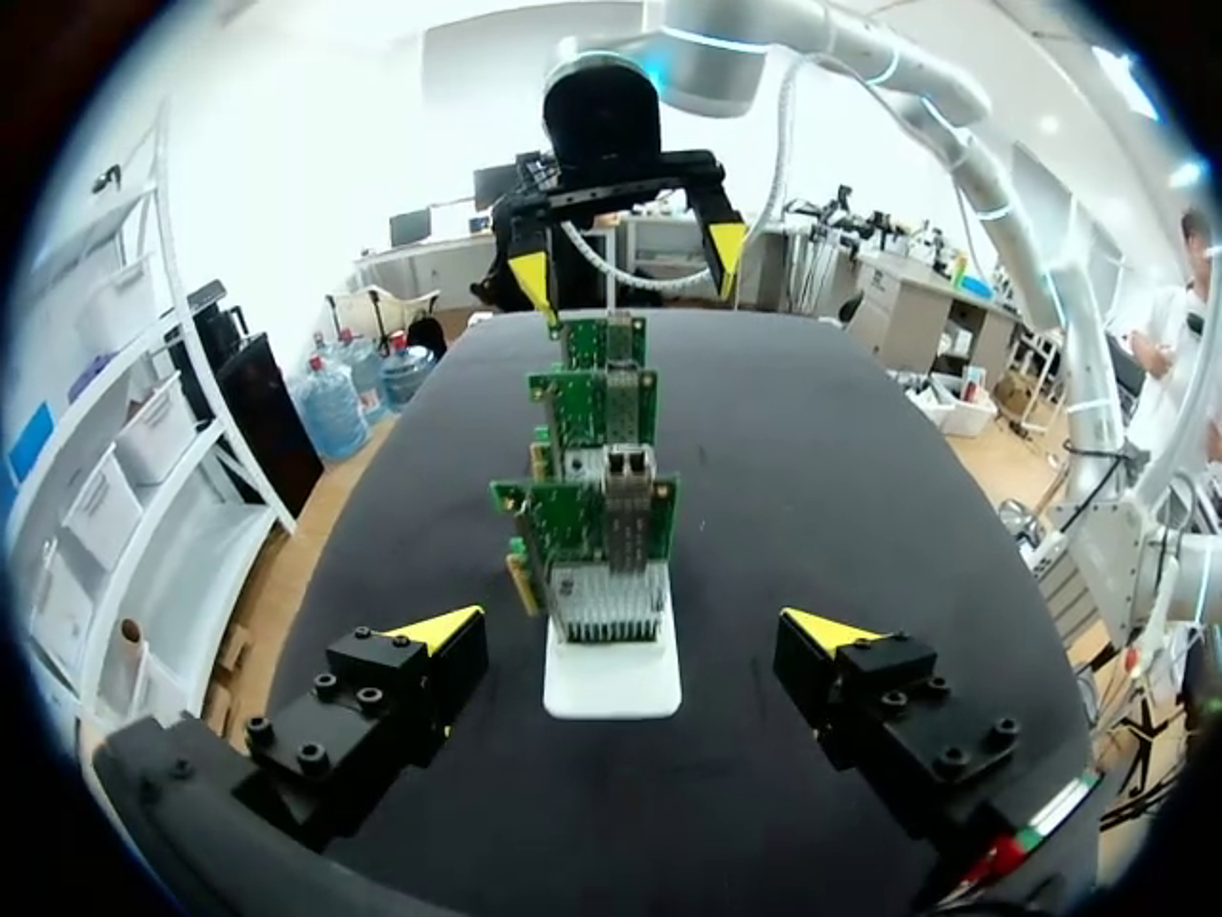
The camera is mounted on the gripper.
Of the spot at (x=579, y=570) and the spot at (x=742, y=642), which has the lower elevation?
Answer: spot at (x=742, y=642)
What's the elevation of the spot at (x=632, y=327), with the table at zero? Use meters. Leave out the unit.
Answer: 0.146
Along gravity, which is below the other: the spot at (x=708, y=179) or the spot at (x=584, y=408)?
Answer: spot at (x=584, y=408)
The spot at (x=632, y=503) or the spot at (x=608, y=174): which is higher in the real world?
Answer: spot at (x=608, y=174)
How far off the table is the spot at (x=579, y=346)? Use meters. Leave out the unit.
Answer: 0.132
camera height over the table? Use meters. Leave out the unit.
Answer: 0.242
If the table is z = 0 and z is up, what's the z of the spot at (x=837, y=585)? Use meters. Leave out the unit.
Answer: 0.000
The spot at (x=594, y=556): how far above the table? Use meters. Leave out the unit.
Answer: 0.111
